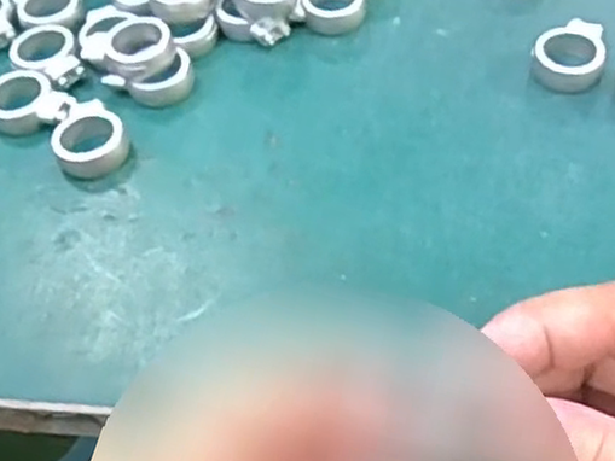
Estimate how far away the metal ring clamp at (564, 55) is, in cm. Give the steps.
Opposite edges: (531, 55), (606, 55)
Real span ~ 2.8 cm
Span in the image = 606 - 531 = 75 px
Focal length ~ 860 px
Distance = focal length * real span / span in the image = 860 * 2.8 / 75 = 32.1 cm
